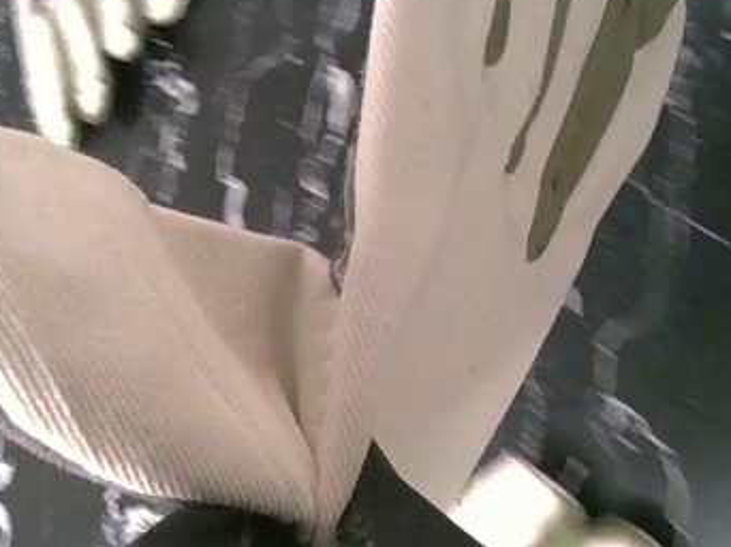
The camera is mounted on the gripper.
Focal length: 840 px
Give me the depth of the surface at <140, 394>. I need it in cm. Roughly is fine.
It's roughly 9 cm from the lens.

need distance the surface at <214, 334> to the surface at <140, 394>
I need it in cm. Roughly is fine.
Somewhere around 2 cm.

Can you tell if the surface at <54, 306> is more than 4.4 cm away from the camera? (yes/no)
Yes

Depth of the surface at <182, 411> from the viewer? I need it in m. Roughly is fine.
Looks like 0.09 m.

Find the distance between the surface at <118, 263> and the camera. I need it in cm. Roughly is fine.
10 cm or so.

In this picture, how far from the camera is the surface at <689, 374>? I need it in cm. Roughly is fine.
Looks like 26 cm.

